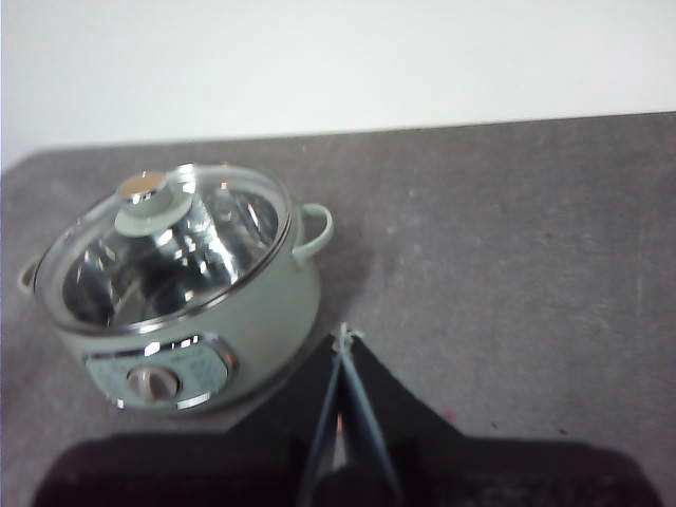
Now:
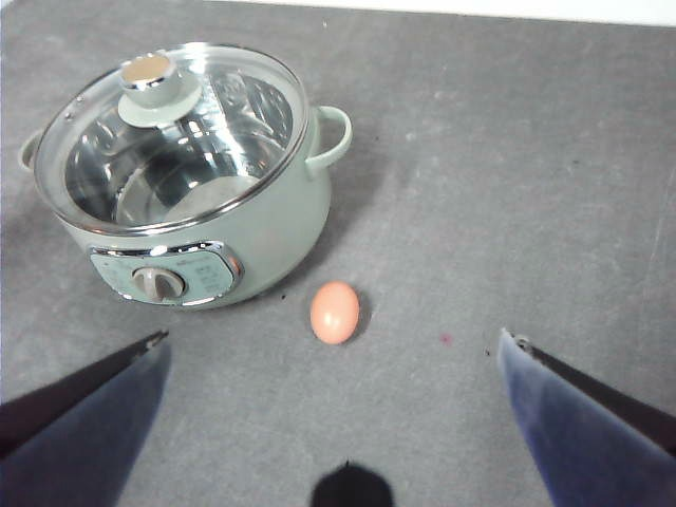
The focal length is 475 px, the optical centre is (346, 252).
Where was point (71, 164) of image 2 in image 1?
[72, 281]
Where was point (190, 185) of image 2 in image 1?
[185, 295]
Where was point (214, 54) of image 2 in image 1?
[202, 172]
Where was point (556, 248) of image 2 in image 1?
[544, 315]
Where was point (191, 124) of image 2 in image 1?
[186, 239]
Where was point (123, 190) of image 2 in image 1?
[120, 301]
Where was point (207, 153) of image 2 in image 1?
[201, 264]
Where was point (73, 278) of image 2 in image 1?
[67, 398]
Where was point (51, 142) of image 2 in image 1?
[51, 261]
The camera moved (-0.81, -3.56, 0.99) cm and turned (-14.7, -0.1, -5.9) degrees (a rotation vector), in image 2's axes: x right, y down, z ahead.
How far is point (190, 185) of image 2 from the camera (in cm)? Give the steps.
Match in image 1: (185, 295)
Lens distortion: small
With the camera's turn undone = (185, 295) rotated by (14.7, 0.1, 5.9) degrees = (186, 155)
Disparity in y = 155 - 185 = -30 px
Pixels from centre = 155 - 252 = -97 px
Depth = (focal length × move down - pixels from centre × move ahead) / disparity = (475 × (-3.56) - (-97) × 0.99) / (-30) = (-1691 - (-96.03)) / (-30) = -1594.97 / (-30) = 53.2 cm
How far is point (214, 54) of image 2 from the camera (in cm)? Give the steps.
Match in image 1: (202, 172)
Lens distortion: small
With the camera's turn undone = (202, 172) rotated by (14.7, 0.1, 5.9) degrees = (207, 22)
Disparity in y = 22 - 54 = -32 px
Pixels from centre = 22 - 252 = -230 px
Depth = (focal length × move down - pixels from centre × move ahead) / disparity = (475 × (-3.56) - (-230) × 0.99) / (-32) = (-1691 - (-227.7)) / (-32) = -1463.3 / (-32) = 45.7 cm
